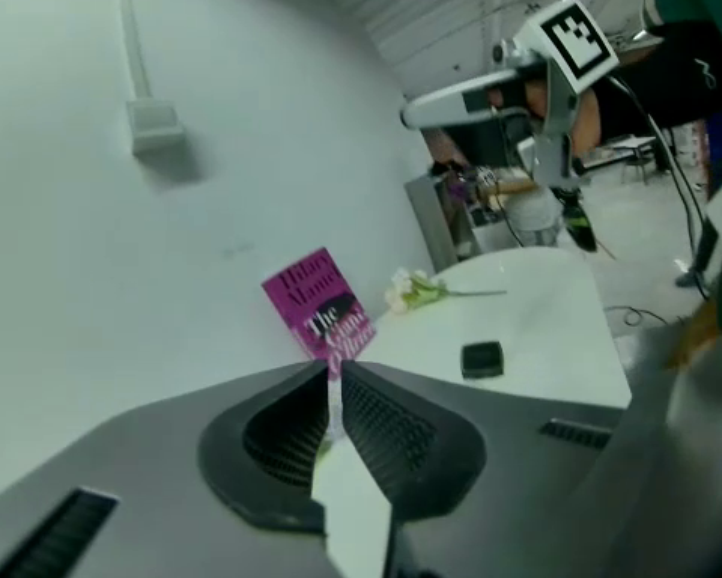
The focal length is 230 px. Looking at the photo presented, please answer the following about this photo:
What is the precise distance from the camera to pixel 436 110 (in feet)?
0.504

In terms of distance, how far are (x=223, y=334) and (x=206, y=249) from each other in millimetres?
143

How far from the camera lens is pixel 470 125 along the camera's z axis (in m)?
0.175

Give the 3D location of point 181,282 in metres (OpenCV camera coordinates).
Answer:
(-0.265, -0.002, 0.277)

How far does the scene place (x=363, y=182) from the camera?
0.730m

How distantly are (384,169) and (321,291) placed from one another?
2.292 ft

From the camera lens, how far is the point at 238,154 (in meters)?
0.357

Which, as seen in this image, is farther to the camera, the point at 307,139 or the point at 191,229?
the point at 307,139

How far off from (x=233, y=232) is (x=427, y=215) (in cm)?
94.4

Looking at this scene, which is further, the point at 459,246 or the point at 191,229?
the point at 459,246

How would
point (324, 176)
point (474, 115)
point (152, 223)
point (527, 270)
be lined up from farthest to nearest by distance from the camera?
point (324, 176) → point (527, 270) → point (152, 223) → point (474, 115)

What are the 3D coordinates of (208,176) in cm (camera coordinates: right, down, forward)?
(-26.5, -19.0, 30.9)

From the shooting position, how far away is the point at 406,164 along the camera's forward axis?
1141 mm

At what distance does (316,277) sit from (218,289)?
19.0 centimetres

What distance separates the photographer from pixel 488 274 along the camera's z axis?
56.5cm

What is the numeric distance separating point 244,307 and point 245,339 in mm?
55

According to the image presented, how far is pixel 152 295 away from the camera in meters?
0.242

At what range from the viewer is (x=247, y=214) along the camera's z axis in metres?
0.374

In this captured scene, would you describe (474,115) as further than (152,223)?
No

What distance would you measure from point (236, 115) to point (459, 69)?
406.8 cm

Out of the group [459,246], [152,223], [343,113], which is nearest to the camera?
[152,223]

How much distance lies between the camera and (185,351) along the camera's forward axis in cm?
27.6

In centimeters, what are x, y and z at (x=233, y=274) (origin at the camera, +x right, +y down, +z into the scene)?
(-21.5, -2.0, 34.9)
